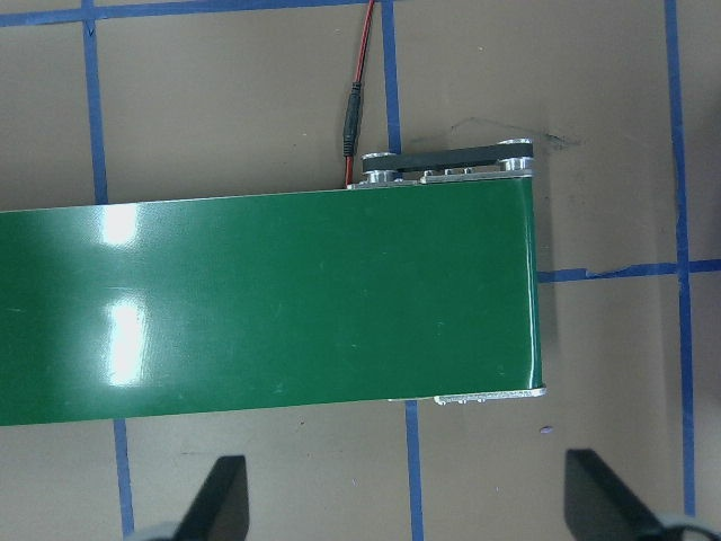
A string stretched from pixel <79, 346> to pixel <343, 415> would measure 0.208 meters.
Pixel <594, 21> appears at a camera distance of 0.431 meters.
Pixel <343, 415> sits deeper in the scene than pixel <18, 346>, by 0.074 meters.
